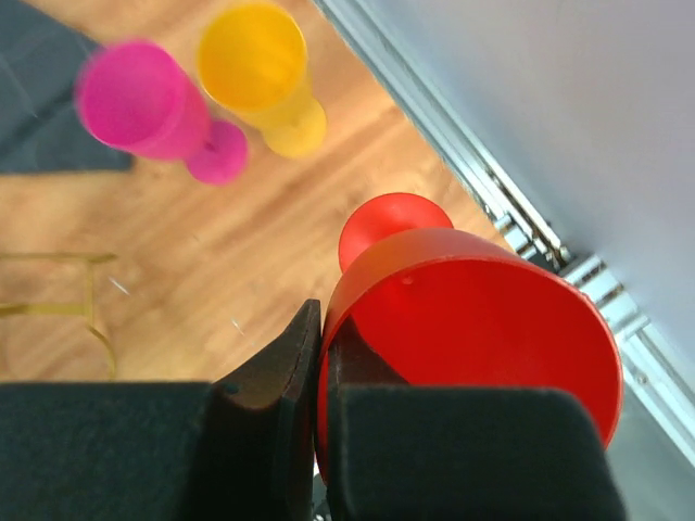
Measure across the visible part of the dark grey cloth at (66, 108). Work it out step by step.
Real size ~ 15.9 cm
Opposite edges: (66, 26), (66, 169)
Apparent size = 169 - 26 = 143 px
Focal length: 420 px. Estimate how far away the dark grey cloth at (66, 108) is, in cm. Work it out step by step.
Distance from the camera = focal length * real size / apparent size = 420 * 15.9 / 143 = 46.7 cm
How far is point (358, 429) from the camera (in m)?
0.032
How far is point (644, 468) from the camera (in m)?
0.438
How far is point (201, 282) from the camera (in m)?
0.478
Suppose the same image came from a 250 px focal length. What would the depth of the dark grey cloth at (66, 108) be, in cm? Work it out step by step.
Distance from the camera = focal length * real size / apparent size = 250 * 15.9 / 143 = 27.8 cm
